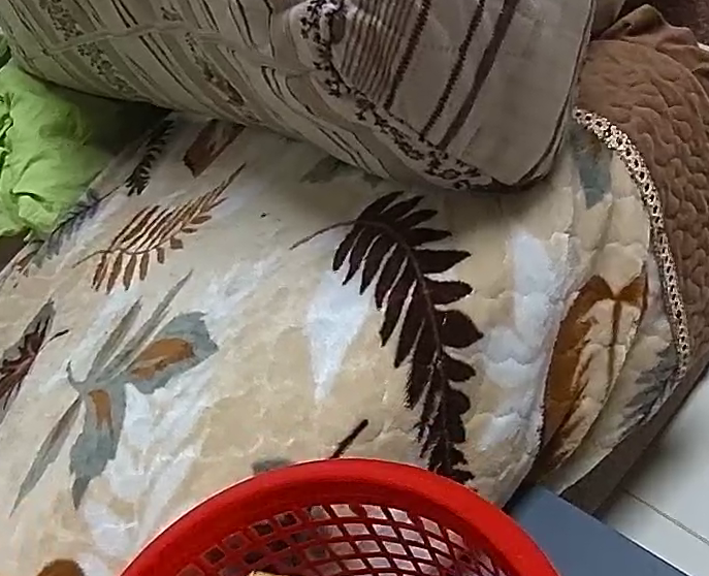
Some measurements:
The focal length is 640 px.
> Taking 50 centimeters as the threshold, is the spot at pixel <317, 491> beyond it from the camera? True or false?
False.
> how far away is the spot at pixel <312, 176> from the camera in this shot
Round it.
Roughly 46 centimeters.
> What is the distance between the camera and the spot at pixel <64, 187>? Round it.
It's roughly 70 centimeters from the lens.
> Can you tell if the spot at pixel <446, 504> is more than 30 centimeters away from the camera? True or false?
False.
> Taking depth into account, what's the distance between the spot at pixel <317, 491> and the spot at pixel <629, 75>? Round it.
Best guess: 33 centimeters.
